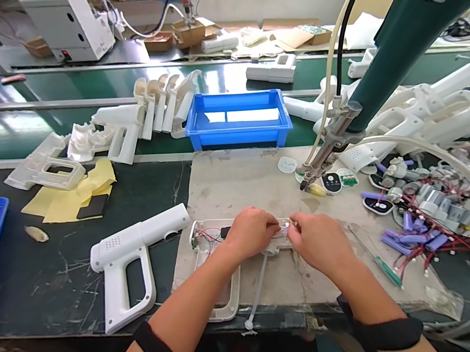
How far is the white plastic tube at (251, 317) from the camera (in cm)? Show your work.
Edge pixels: (265, 252), (248, 331)
Real span across the view ~ 14.4 cm
Apparent span = sqrt((265 - 248)**2 + (331 - 252)**2) = 81 px
Focal length ~ 200 px
Distance = focal length * real span / apparent span = 200 * 14.4 / 81 = 35.6 cm
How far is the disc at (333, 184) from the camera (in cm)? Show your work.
Edge pixels: (331, 172), (332, 194)
Real span across the view ~ 5.5 cm
Apparent span = sqrt((332 - 331)**2 + (194 - 172)**2) = 22 px
Distance = focal length * real span / apparent span = 200 * 5.5 / 22 = 50.0 cm
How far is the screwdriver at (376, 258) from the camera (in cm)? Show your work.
Edge pixels: (347, 226), (401, 287)
Real span across the view ~ 16.4 cm
Apparent span = sqrt((401 - 347)**2 + (287 - 226)**2) = 81 px
Distance = focal length * real span / apparent span = 200 * 16.4 / 81 = 40.5 cm
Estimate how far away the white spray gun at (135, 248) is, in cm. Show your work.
Edge pixels: (90, 267), (189, 218)
Real span across the view ~ 22.5 cm
Apparent span = sqrt((189 - 90)**2 + (267 - 218)**2) = 110 px
Distance = focal length * real span / apparent span = 200 * 22.5 / 110 = 40.9 cm
